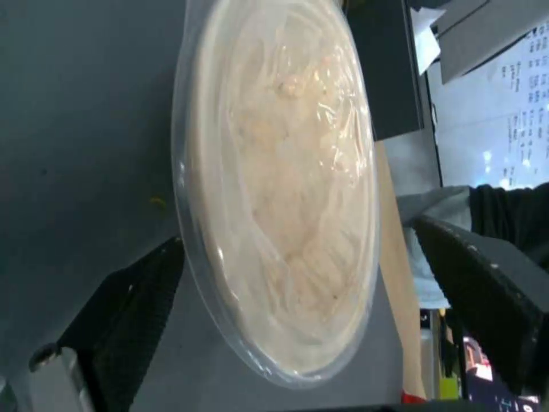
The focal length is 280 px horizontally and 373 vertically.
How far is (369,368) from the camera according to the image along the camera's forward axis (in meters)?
0.40

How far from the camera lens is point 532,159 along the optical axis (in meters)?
2.23

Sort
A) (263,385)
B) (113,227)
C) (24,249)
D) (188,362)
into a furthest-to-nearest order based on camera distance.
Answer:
(263,385) > (188,362) > (113,227) > (24,249)

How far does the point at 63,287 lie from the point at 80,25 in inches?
2.95

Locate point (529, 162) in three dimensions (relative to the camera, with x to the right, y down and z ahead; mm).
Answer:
(2058, -301, 2246)

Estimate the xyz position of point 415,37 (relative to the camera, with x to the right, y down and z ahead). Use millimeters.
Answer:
(227, -211, 448)

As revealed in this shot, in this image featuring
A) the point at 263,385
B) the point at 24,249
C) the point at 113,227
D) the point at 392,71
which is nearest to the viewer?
the point at 24,249

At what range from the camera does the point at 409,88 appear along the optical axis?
448 millimetres

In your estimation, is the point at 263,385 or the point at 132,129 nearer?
the point at 132,129

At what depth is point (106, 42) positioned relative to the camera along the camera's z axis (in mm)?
115

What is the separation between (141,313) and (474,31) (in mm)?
1666

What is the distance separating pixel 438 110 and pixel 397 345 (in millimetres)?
2359

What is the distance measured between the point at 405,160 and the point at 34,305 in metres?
3.04

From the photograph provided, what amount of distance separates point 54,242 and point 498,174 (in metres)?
3.04

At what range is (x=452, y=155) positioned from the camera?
2508 millimetres

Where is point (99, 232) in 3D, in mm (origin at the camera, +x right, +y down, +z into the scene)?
(-68, 6, 107)

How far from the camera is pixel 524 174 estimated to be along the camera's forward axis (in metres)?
2.29

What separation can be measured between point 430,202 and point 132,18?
4.191 feet

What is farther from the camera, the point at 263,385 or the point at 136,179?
the point at 263,385

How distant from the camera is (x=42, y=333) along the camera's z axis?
0.09 metres

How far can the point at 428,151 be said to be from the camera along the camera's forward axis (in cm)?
263.7

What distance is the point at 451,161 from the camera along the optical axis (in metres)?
2.54

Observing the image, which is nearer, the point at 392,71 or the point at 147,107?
the point at 147,107
